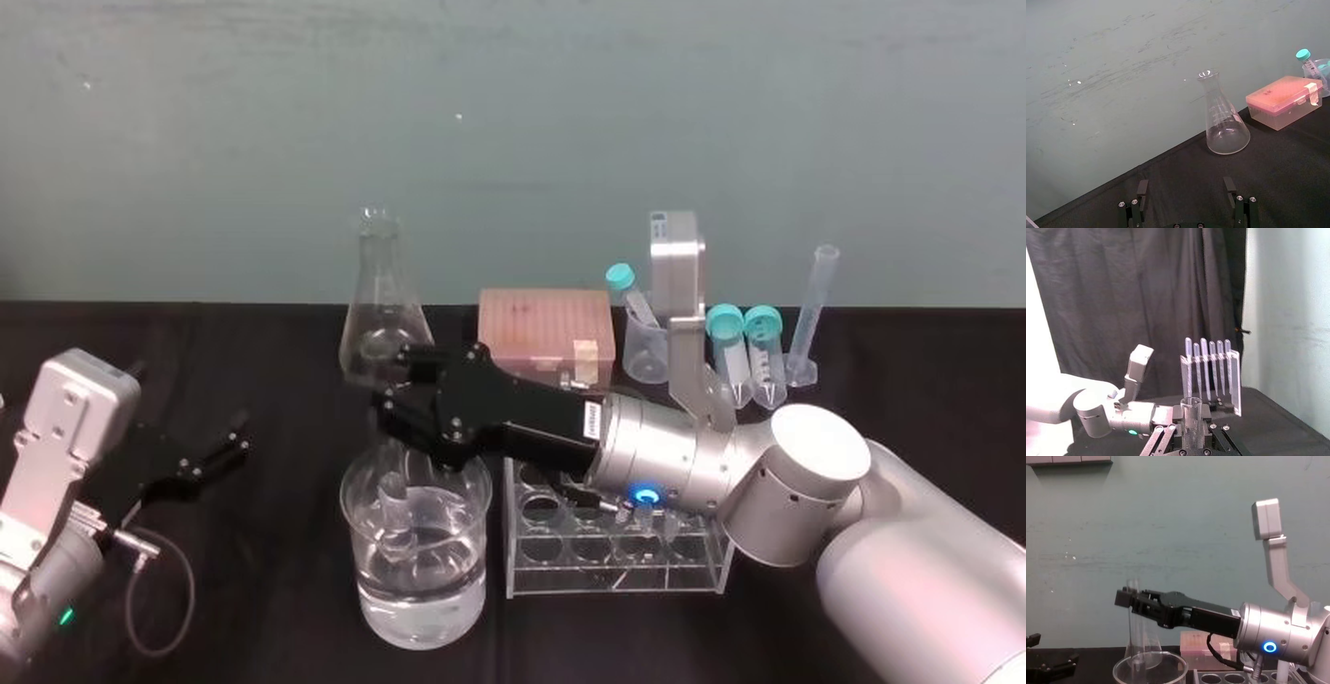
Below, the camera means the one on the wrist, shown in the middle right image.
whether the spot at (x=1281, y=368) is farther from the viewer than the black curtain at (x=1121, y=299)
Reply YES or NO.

NO.

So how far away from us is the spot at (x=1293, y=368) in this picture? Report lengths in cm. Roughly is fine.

~91 centimetres.

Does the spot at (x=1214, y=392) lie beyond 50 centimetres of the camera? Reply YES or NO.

YES.

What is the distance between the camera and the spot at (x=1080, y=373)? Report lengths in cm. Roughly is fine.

~128 centimetres.

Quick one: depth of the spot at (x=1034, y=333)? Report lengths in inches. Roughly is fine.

~47 inches.

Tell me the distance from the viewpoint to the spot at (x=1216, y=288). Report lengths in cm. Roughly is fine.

~85 centimetres.

